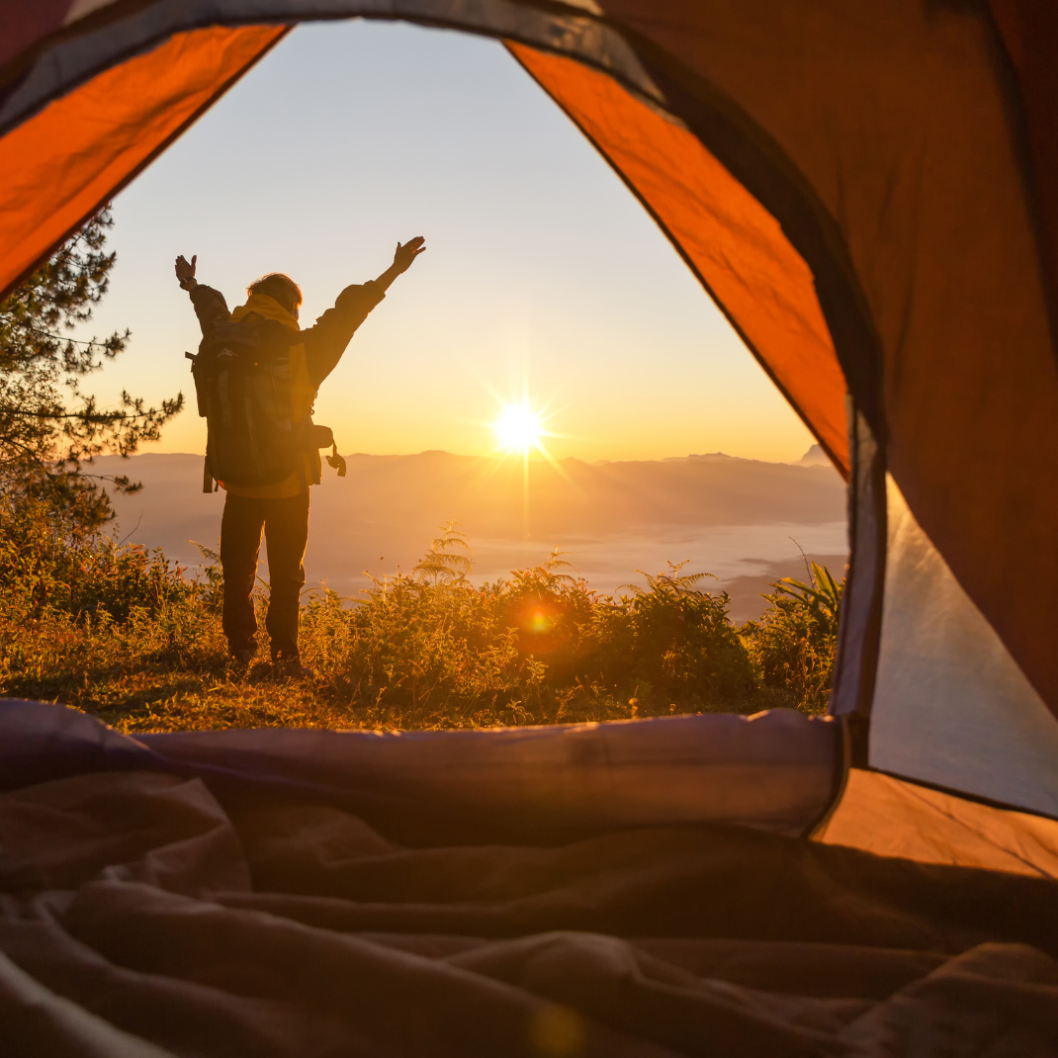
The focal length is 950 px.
Query: Need depth of the silhouette of hiker from the camera. Answer in m. Tell me briefly.
Result: 4.03m or so.
Query: What is the distance between the camera and the backpack in m? Tell me briefly.
Result: The backpack sits about 3.97m away.
Query: Is point [876, 89] farther from the camera than the dark pants, or is it the other way around? Tell me briefly.
Result: The dark pants is further.
